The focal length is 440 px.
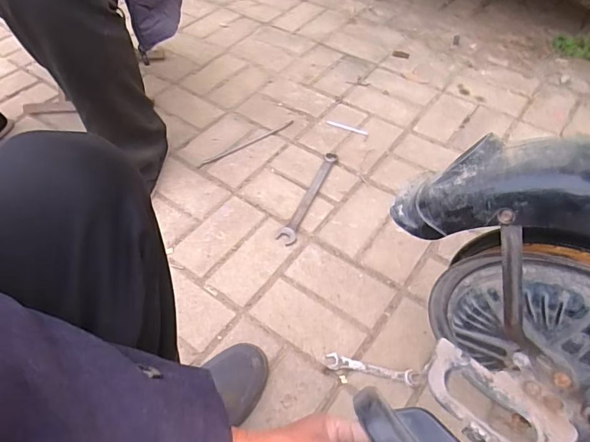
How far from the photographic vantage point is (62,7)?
0.630m

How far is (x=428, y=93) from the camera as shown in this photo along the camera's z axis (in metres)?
1.183

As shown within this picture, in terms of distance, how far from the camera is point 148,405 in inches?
10.87

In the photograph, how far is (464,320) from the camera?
1.637ft

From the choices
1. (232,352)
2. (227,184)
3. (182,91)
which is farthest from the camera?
(182,91)

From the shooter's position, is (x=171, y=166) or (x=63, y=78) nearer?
(x=63, y=78)

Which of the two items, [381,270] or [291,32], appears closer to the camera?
[381,270]

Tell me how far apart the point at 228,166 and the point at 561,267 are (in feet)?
2.411

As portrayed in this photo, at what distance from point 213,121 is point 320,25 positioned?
1.956 ft

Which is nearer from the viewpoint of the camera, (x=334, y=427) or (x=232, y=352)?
(x=334, y=427)

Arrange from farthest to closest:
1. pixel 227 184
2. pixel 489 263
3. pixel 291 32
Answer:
pixel 291 32
pixel 227 184
pixel 489 263

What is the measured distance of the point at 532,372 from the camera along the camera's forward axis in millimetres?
399

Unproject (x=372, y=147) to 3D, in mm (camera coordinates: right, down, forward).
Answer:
(182, -174, 1032)

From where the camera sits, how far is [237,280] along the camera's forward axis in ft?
2.645

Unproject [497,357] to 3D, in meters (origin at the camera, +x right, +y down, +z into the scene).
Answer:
(0.225, 0.152, 0.486)

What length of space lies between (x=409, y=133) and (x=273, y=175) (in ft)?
1.174

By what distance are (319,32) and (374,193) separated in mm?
727

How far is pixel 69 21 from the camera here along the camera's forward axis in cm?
65.0

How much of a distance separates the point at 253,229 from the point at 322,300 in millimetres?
209

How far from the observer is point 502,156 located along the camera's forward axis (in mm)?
384

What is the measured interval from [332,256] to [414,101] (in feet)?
1.825

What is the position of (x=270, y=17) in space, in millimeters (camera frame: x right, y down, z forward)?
(-84, -695, 1493)

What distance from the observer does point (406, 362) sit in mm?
688
